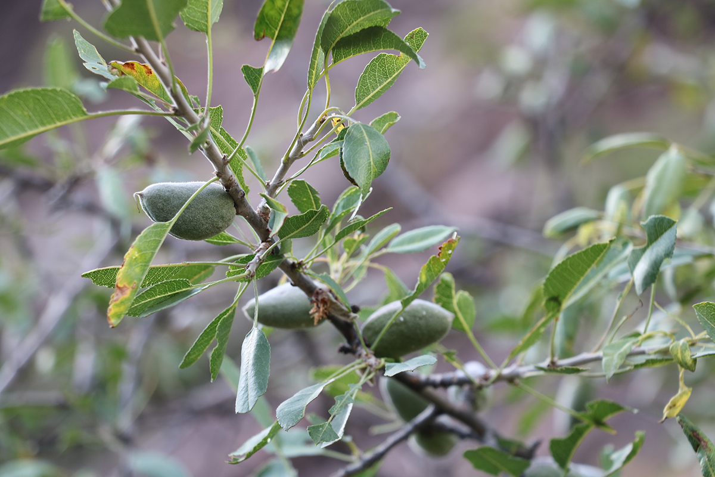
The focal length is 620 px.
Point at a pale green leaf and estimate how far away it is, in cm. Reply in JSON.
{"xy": [372, 45], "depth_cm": 21.5}
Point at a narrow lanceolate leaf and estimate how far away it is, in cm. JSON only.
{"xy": [135, 269], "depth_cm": 20.1}
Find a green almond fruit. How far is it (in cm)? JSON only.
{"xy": [196, 211], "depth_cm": 21.5}
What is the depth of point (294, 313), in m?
0.255
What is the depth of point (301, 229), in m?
0.227
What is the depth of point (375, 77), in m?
0.229
